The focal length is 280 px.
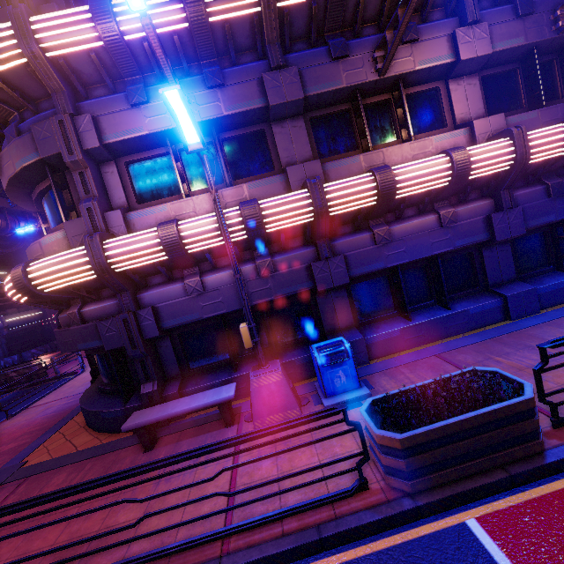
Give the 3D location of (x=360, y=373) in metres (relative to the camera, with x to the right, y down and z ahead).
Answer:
(1.98, 2.29, 7.09)

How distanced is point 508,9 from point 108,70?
10102 mm

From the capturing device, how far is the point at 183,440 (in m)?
6.26

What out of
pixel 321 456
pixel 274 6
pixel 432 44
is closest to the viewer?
pixel 321 456

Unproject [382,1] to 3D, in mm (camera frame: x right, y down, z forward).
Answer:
(2414, -6714, 6746)

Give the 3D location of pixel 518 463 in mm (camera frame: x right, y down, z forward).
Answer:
(3066, 2347, 3654)

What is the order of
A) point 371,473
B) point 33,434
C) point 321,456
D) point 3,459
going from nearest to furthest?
point 371,473, point 321,456, point 3,459, point 33,434

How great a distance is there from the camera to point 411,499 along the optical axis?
3561 mm

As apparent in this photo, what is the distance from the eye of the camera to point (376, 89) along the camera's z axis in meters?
7.46

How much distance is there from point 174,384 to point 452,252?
28.2ft

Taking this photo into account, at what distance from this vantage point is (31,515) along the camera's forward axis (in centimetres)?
352

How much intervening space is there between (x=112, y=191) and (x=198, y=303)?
3.63 m

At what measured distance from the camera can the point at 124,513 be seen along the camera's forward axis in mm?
4598

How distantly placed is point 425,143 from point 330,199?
3.29 metres

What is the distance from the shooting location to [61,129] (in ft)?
21.0

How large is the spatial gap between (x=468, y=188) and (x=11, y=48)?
10.7 metres

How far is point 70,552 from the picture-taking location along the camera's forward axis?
162 inches

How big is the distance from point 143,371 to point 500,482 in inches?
282

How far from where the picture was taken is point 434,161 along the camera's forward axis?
6.54 metres

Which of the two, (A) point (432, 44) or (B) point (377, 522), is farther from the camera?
(A) point (432, 44)

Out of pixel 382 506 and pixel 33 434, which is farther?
pixel 33 434

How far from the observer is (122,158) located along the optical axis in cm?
730

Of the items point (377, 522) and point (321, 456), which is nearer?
point (377, 522)
